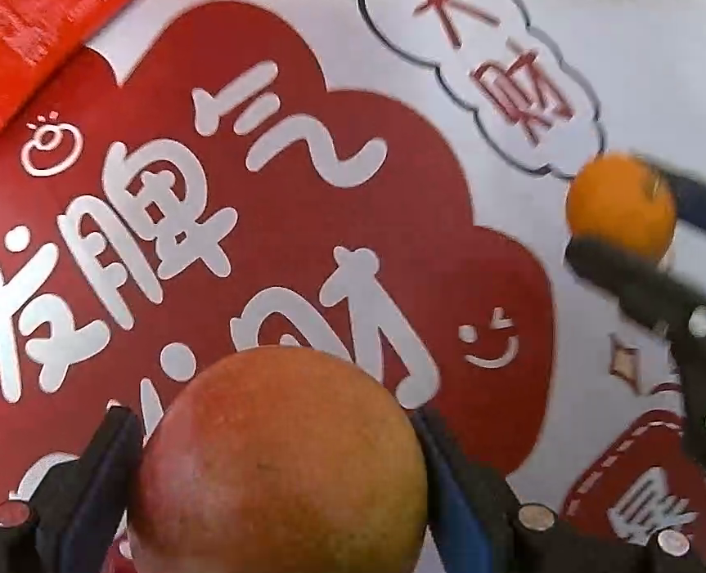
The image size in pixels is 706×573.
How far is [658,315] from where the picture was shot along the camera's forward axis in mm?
123

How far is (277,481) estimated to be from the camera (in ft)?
0.26

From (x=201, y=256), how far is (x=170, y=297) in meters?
0.02

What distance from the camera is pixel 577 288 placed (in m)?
0.22

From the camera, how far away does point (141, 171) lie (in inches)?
8.26

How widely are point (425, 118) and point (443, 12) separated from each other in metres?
0.07

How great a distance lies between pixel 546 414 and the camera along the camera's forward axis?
21.3 cm

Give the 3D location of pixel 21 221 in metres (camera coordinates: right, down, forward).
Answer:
(-0.157, -0.032, 0.202)

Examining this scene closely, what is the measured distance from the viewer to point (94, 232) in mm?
205

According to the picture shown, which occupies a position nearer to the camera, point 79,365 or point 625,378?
point 79,365

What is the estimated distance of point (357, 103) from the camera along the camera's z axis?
0.729 ft

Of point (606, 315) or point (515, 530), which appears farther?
point (606, 315)

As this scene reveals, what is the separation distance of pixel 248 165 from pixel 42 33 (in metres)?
0.12

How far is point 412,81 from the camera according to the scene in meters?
0.23

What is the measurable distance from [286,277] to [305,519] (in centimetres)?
14.2

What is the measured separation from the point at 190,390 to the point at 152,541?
0.03 m

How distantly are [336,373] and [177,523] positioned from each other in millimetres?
42

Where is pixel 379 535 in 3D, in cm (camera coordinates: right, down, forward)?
(0.6, 4.4, 8.1)

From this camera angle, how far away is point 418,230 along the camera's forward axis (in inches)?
8.56

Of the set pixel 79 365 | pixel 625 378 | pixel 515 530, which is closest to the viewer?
pixel 515 530

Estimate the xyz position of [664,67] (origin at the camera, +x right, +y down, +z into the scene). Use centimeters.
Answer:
(19.7, -13.0, 24.4)

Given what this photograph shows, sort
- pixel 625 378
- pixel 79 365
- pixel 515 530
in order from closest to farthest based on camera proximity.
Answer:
pixel 515 530, pixel 79 365, pixel 625 378
